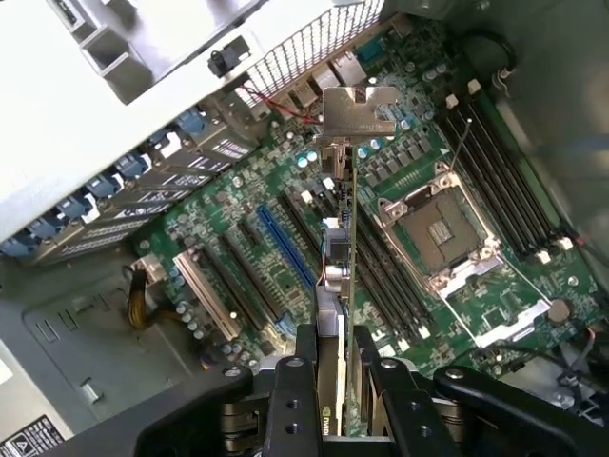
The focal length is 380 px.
Next, the distance between the point at (474, 393) and the point at (234, 208). (Unit: centimetres) Return JSON.
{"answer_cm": 25.8}
What is the distance between the camera and the point at (603, 326)? (Unit: centimetres) Return JSON.
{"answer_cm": 31.8}
So how far away from us is the point at (234, 208) in this picture? (Unit: centimetres) Return JSON.
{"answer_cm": 32.2}
Could you estimate how far the point at (167, 62) is from the camera? (Unit: centimetres) Return JSON.
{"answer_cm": 32.5}
